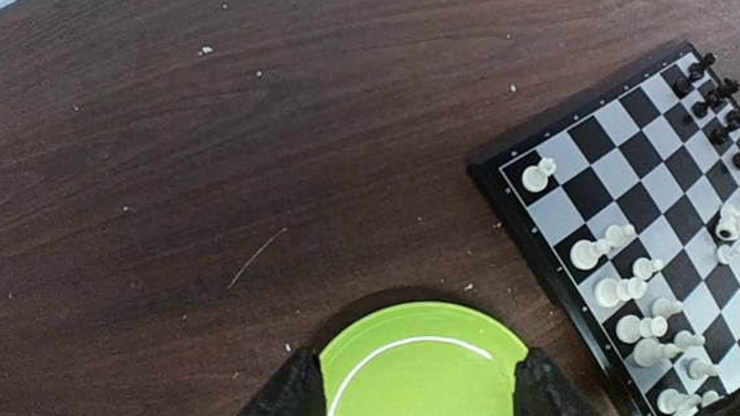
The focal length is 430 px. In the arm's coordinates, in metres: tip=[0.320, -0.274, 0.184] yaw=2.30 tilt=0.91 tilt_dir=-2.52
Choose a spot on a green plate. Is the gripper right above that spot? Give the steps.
Green plate: at (422, 371)
Spot straight below the gripper: (384, 357)
Error right in the image ≈ 0.023 m
Error up in the image ≈ -0.009 m
Image right, in the arm's axes = (cos(yaw), sin(yaw)) = (cos(2.30), sin(2.30)) = (-0.666, 0.746)
Image up, in the arm's axes = (-sin(yaw), cos(yaw)) = (-0.746, -0.666)
Move = error right · image right + error up · image up = 0.023 · (-0.666, 0.746) + (-0.009) · (-0.746, -0.666) = (-0.009, 0.023) m
Goal = tip + move = (0.320, -0.274) + (-0.009, 0.023) = (0.311, -0.251) m
Length of the move = √((-0.009)² + 0.023²) = 0.025 m
Lined up (within 0.02 m)? 0.025 ≥ 0.02, so no
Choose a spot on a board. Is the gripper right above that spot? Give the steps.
Board: at (640, 161)
Spot straight below the gripper: (384, 357)
Error right in the image ≈ 0.192 m
Error up in the image ≈ 0.133 m
Image right, in the arm's axes = (cos(yaw), sin(yaw)) = (cos(2.30), sin(2.30)) = (-0.666, 0.746)
Image up, in the arm's axes = (-sin(yaw), cos(yaw)) = (-0.746, -0.666)
Move = error right · image right + error up · image up = 0.192 · (-0.666, 0.746) + 0.133 · (-0.746, -0.666) = (-0.227, 0.055) m
Goal = tip + move = (0.320, -0.274) + (-0.227, 0.055) = (0.093, -0.219) m
Length of the move = √((-0.227)² + 0.055²) = 0.234 m
Lined up (within 0.02 m)? 0.234 ≥ 0.02, so no
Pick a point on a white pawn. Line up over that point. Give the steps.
White pawn: at (631, 329)
Spot straight below the gripper: (384, 357)
Error right in the image ≈ 0.161 m
Error up in the image ≈ 0.009 m
Image right, in the arm's axes = (cos(yaw), sin(yaw)) = (cos(2.30), sin(2.30)) = (-0.666, 0.746)
Image up, in the arm's axes = (-sin(yaw), cos(yaw)) = (-0.746, -0.666)
Move = error right · image right + error up · image up = 0.161 · (-0.666, 0.746) + 0.009 · (-0.746, -0.666) = (-0.114, 0.114) m
Goal = tip + move = (0.320, -0.274) + (-0.114, 0.114) = (0.206, -0.160) m
Length of the move = √((-0.114)² + 0.114²) = 0.161 m
Lined up to begin with (within 0.02 m)? 0.161 ≥ 0.02, so no
